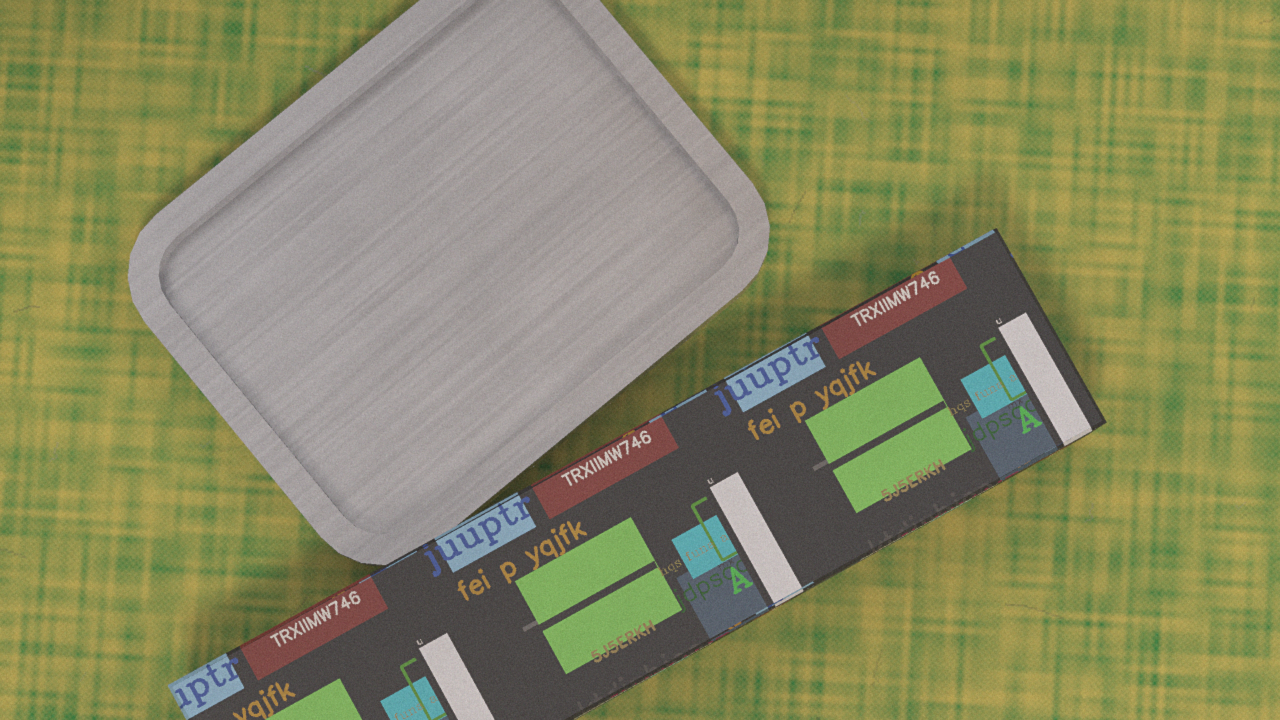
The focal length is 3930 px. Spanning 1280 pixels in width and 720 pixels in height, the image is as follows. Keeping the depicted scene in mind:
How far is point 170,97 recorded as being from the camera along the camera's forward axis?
87.2cm

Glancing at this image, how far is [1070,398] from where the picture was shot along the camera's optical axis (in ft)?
2.723

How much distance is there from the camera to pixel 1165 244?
2.852 ft

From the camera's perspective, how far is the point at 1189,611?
0.862 metres

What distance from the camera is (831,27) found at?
874 mm

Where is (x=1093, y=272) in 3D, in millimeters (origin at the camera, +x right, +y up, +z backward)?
(100, 19, -869)

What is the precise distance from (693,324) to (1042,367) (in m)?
0.078

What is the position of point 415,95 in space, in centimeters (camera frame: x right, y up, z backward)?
(-5.0, 5.8, -86.9)

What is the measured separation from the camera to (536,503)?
828 mm

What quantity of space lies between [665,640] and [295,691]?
78mm

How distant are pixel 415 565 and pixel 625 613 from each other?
0.045 meters

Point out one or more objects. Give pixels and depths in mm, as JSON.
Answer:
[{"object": "box", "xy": [687, 517], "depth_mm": 827}]

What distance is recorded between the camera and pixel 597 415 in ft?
2.840

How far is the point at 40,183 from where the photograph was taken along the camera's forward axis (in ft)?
2.856

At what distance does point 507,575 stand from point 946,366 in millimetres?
103
